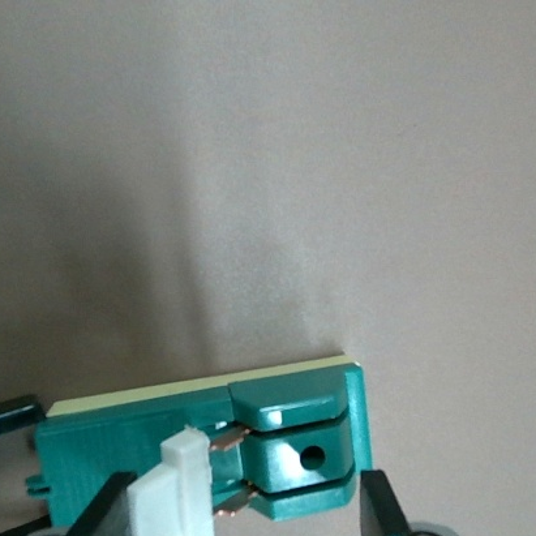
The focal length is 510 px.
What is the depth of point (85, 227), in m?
0.19
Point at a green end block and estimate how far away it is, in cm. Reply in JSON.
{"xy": [301, 455], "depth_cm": 17.4}
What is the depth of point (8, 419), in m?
0.17
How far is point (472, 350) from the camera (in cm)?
22.8
